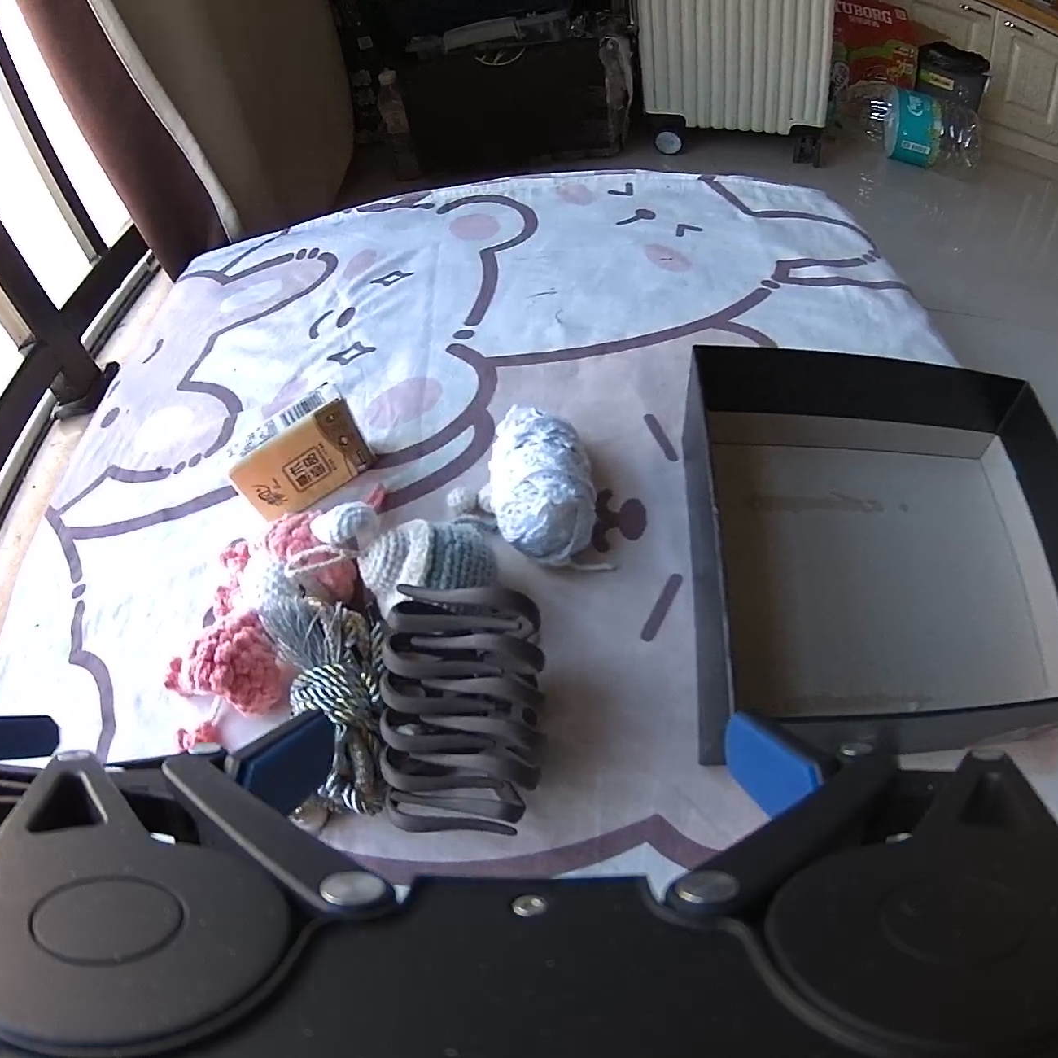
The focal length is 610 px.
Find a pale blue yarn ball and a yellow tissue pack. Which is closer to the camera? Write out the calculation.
Pale blue yarn ball: pixel (539, 481), depth ~ 26.9 cm
Yellow tissue pack: pixel (302, 468), depth ~ 30.5 cm
Compare the depths: 26.9 < 30.5
Closer to the camera: pale blue yarn ball
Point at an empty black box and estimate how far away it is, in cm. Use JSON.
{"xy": [718, 570], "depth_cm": 20.3}
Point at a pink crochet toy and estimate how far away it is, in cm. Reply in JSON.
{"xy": [233, 660], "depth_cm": 23.2}
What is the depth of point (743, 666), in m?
0.249
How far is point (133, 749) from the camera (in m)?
0.265
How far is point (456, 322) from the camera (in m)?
0.397
